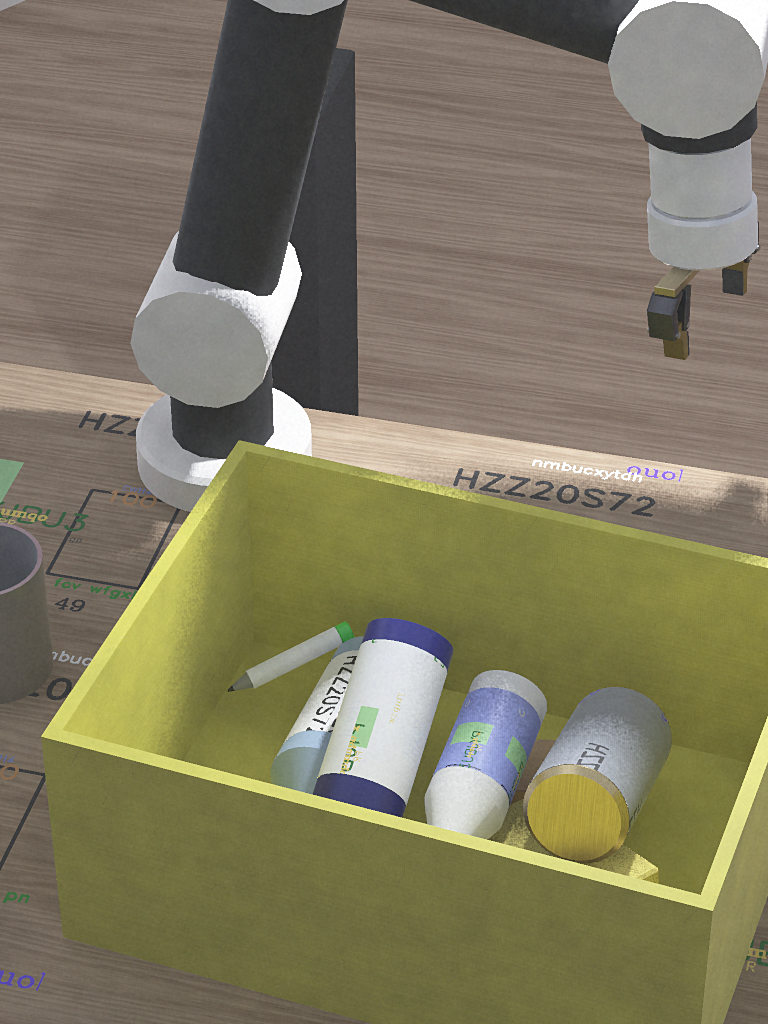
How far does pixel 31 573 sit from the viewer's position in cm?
183.5

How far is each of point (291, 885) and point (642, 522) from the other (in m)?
0.527

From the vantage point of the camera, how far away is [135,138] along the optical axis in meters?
4.137

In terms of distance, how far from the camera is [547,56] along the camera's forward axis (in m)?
4.324

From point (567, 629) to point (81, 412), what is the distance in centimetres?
50.0

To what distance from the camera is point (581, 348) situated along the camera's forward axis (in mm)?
3715

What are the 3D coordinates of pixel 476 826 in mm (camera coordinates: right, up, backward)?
(56, -190, -1674)

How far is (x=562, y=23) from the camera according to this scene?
5.799 feet

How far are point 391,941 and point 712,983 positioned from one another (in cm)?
18.6

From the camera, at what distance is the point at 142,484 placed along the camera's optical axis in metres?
2.063

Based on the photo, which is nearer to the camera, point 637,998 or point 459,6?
point 637,998

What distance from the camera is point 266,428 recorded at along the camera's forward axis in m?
2.037

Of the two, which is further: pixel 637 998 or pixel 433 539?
pixel 433 539

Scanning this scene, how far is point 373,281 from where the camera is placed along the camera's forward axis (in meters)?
3.841

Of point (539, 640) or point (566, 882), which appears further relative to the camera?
point (539, 640)

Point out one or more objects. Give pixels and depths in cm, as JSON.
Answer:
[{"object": "can", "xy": [597, 775], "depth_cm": 165.1}, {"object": "bottle", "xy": [485, 754], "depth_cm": 169.5}]

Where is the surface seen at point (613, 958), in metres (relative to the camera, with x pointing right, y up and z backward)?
(0.128, -0.249, -1.549)

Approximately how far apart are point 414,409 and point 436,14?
1053mm
